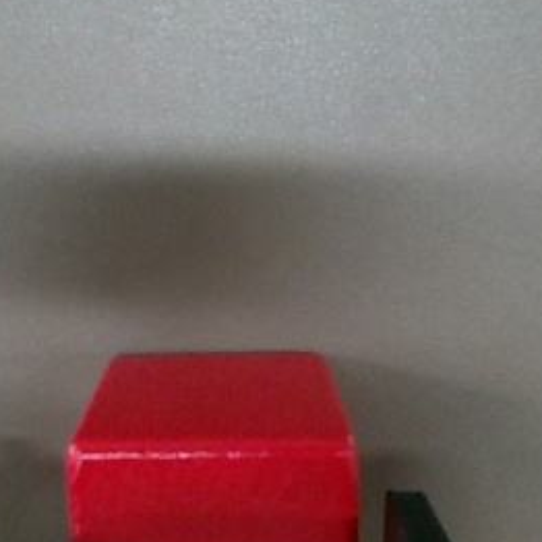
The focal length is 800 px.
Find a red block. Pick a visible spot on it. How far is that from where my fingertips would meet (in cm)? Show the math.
Where the fingertips would meet: pixel (164, 514), depth: about 16.4 cm
Red block: pixel (212, 462), depth: about 13.3 cm
Ahead = object depth - fingertip depth = 13.3 - 16.4 = -3.1 cm
Right of the fingertips: about 1.0 cm
Down from the fingertips: about -2.1 cm
Distance = sqrt(ahead^2 + right^2 + down^2) = sqrt((-3.1)^2 + 1.0^2 + (-2.1)^2) = 3.9 cm
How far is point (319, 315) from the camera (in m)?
0.174
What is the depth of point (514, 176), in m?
0.169
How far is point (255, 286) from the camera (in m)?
0.173
